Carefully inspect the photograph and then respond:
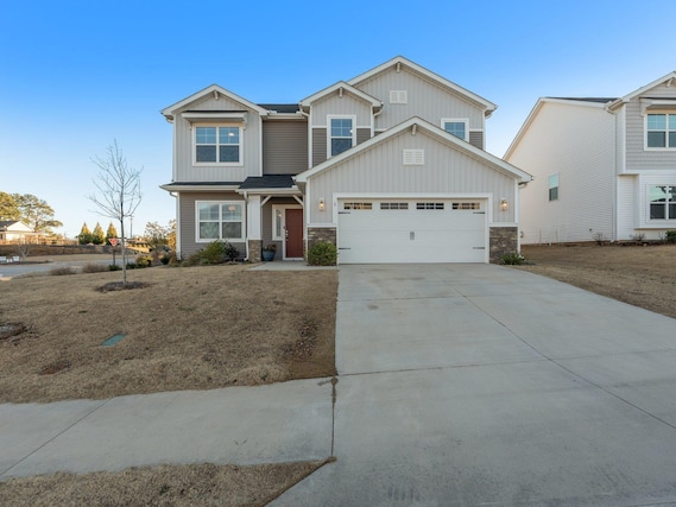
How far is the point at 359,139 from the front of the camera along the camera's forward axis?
14643 millimetres

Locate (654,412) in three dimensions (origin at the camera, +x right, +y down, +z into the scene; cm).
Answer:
(290, 146, 314)

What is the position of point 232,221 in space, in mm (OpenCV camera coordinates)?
(-4492, -1373, 14725)

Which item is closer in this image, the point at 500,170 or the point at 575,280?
the point at 575,280

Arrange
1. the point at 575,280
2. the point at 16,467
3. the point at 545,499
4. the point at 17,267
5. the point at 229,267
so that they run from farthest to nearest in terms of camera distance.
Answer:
the point at 17,267 → the point at 229,267 → the point at 575,280 → the point at 16,467 → the point at 545,499

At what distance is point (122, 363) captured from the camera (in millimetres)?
4751

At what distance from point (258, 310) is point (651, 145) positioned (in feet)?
61.5

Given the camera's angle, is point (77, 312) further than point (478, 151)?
No

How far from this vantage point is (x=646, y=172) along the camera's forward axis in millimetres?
15125

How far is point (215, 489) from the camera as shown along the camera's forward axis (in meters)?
2.34

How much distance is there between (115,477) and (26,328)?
5206 millimetres

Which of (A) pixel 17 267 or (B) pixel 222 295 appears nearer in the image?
(B) pixel 222 295

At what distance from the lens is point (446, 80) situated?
48.7 feet

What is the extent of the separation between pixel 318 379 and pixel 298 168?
12.5 meters

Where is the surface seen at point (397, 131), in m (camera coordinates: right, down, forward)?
(2.02, -4.17, 11.72)

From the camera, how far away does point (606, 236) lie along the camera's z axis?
16.0 meters

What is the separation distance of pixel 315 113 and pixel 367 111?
222 centimetres

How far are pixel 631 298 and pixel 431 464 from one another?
6955 mm

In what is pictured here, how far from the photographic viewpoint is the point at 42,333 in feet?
19.3

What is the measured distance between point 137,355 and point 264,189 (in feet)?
30.3

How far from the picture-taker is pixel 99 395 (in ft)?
13.2

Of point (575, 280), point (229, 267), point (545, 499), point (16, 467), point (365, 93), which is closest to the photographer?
point (545, 499)

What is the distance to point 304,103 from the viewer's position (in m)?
14.3
